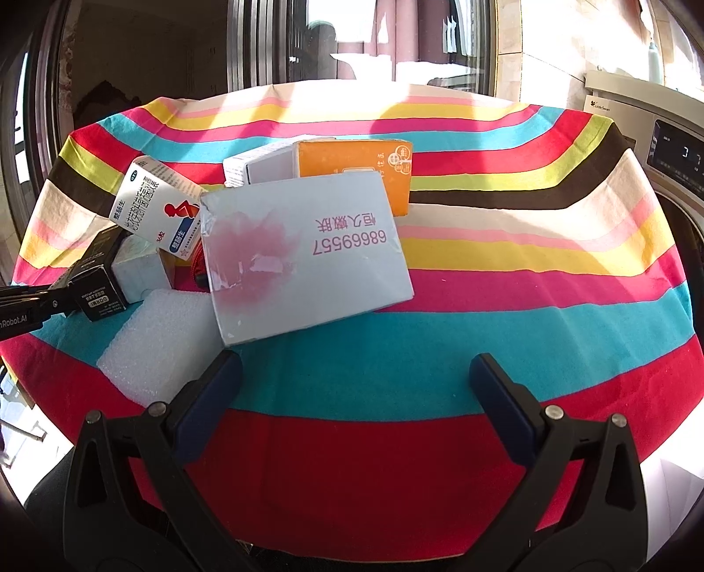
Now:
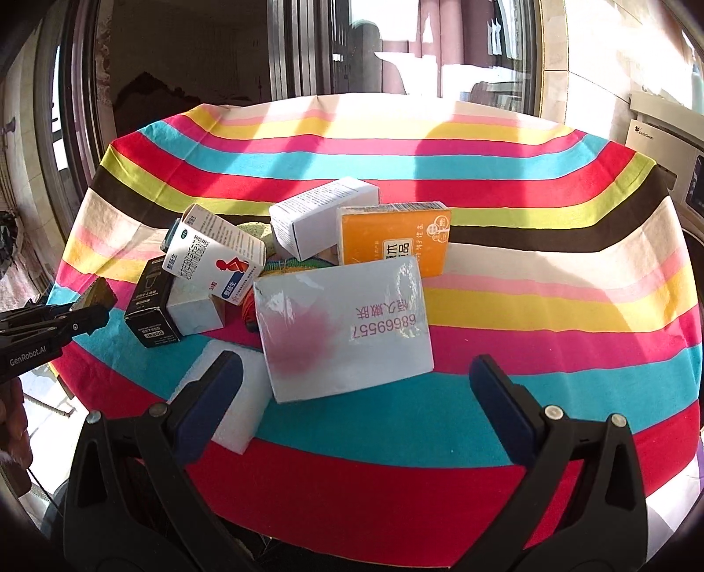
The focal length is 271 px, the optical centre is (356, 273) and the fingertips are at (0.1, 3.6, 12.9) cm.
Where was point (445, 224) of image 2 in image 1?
[407, 154]
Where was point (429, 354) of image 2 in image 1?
[406, 278]
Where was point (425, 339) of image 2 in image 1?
[399, 260]
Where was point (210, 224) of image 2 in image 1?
[161, 170]
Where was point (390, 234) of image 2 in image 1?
[350, 162]
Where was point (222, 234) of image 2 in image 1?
[173, 180]
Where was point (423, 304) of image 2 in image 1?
[393, 223]
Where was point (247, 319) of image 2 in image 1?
[196, 271]
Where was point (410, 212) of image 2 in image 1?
[370, 141]
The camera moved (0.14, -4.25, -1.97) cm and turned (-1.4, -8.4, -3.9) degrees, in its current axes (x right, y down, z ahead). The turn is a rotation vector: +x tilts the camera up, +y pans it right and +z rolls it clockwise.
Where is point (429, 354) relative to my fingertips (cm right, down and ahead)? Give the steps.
Match in image 1: (406, 278)
Lens distortion: small
Without the rotation = (406, 278) rotated by (1.4, 8.4, 3.9) degrees = (448, 276)
Disparity in y = 276 - 354 = -78 px
Pixels from centre = 276 - 273 = 3 px
Depth = (focal length * move down - pixels from centre * move ahead) / disparity = (271 * (-4.25) - 3 * (-1.97)) / (-78) = (-1151.75 - (-5.91)) / (-78) = -1145.84 / (-78) = 14.7 cm
Right of the camera ~ 4.1 cm
Down from the camera ~ 4.6 cm
From the fingertips = (right, down, depth) - fingertips = (4.1, 4.6, 14.7) - (0.1, 3.6, 12.9) = (4.0, 1.0, 1.8) cm
Would the fingertips close on that exact spot? maybe
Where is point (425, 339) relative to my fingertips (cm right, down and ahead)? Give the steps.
Match in image 1: (399, 260)
Lens distortion: small
Without the rotation = (399, 260) rotated by (1.4, 8.4, 3.9) degrees = (442, 257)
Disparity in y = 257 - 339 = -82 px
Pixels from centre = 257 - 273 = -16 px
Depth = (focal length * move down - pixels from centre * move ahead) / disparity = (271 * (-4.25) - (-16) * (-1.97)) / (-82) = (-1151.75 - 31.52) / (-82) = -1183.27 / (-82) = 14.4 cm
Right of the camera ~ 3.8 cm
Down from the camera ~ 3.7 cm
From the fingertips = (right, down, depth) - fingertips = (3.8, 3.7, 14.4) - (0.1, 3.6, 12.9) = (3.7, 0.1, 1.5) cm
Would the fingertips close on that exact spot? maybe
